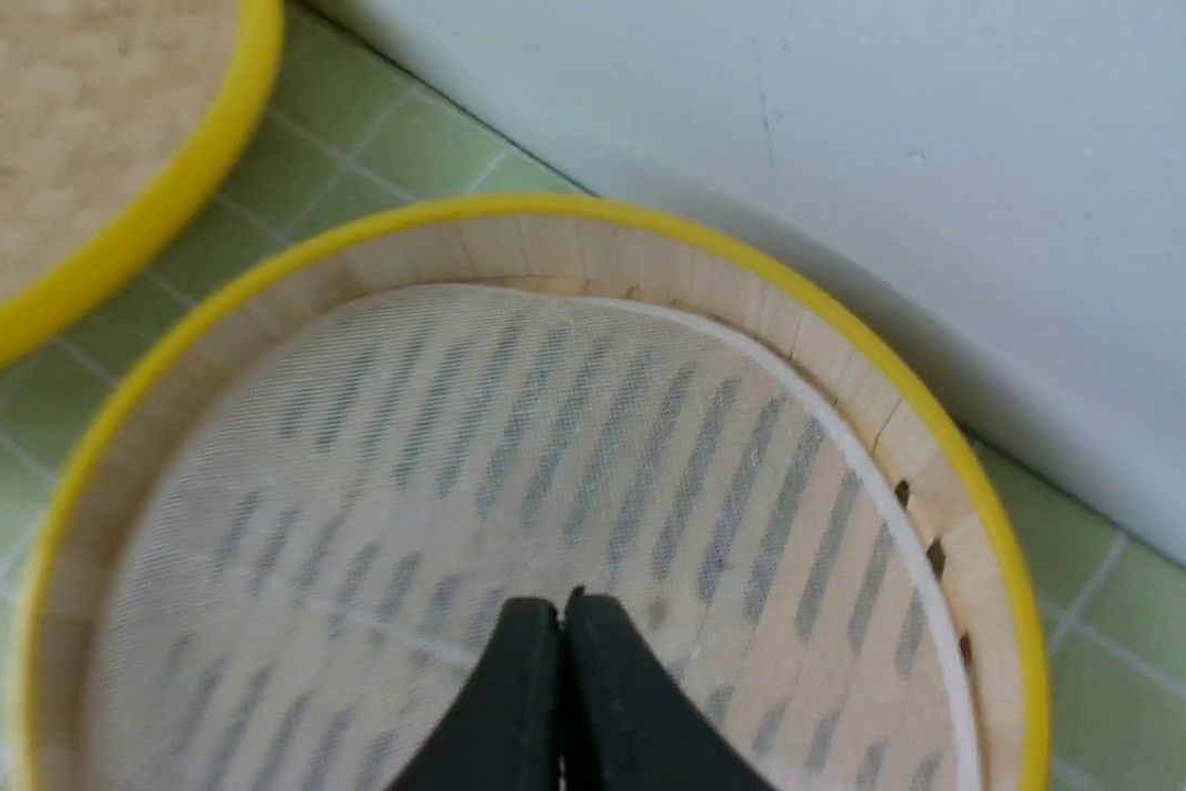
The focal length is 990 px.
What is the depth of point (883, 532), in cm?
27.6
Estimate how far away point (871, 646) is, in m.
0.27
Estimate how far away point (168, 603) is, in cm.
28.2
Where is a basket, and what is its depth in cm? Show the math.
Pixel: (868, 688)
Edges: (58, 492), (993, 492)
Apparent span = 993 - 58 = 935 px
Real span ≈ 23.8 cm
Depth = focal length * real span / apparent span = 990 * 23.8 / 935 = 25.2 cm
